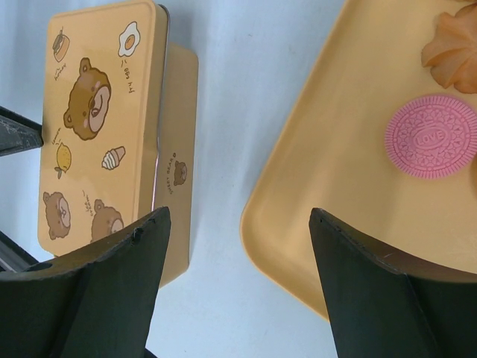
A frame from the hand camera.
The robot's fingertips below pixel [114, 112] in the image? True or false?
True.
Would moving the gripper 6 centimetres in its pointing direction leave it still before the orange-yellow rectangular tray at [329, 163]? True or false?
False.
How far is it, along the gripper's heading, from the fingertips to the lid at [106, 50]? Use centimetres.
11.1
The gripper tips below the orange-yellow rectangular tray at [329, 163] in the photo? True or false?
True.
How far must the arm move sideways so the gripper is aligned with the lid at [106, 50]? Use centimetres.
left 9.0
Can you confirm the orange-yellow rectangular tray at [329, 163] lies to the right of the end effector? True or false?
True.
